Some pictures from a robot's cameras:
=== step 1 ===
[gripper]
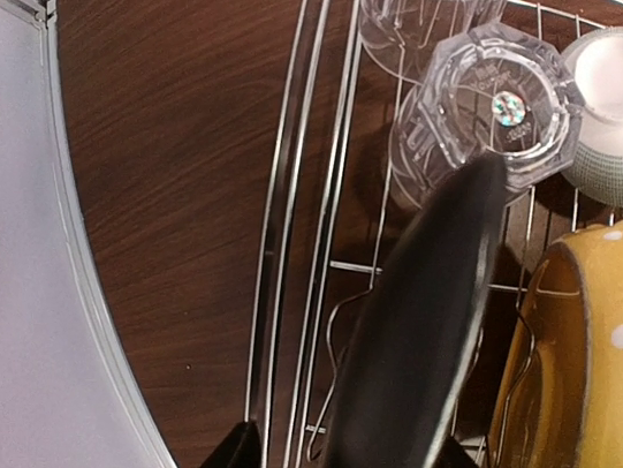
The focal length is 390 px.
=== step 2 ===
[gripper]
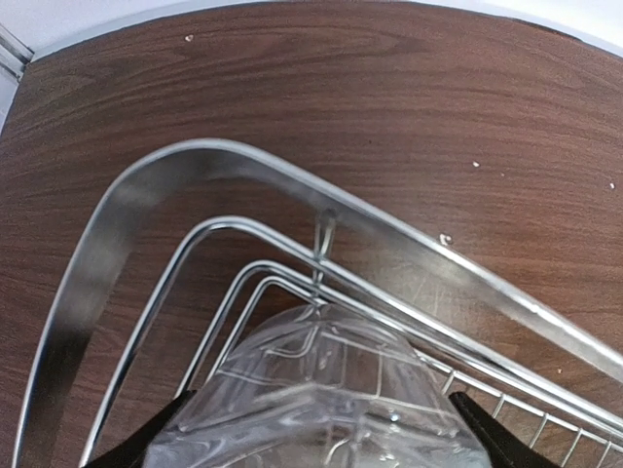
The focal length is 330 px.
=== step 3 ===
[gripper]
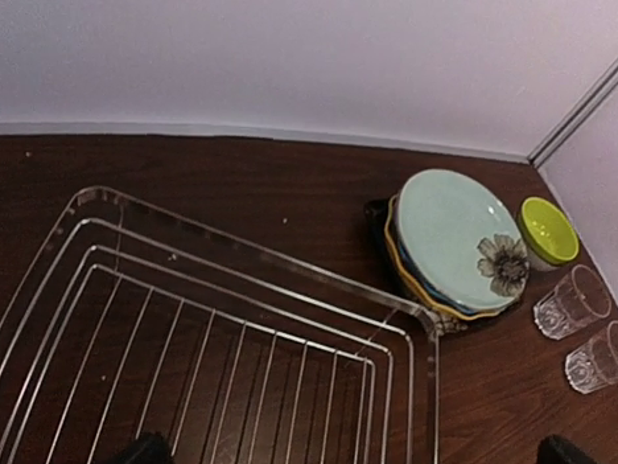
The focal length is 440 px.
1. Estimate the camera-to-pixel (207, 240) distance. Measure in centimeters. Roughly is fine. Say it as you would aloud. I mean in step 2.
Sixteen centimetres
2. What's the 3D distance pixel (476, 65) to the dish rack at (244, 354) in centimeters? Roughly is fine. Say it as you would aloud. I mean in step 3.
Fifty-three centimetres
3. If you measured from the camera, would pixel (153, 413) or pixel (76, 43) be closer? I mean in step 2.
Pixel (153, 413)
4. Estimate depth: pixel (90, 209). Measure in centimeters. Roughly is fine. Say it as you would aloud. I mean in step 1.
Twenty-eight centimetres
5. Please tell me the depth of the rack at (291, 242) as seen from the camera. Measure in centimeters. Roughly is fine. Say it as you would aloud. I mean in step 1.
Twenty-six centimetres
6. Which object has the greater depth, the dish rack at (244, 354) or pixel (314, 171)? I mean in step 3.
Pixel (314, 171)
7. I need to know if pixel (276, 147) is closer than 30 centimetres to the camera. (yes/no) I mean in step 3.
No
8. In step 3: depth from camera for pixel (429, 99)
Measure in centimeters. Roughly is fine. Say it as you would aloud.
Sixty-six centimetres
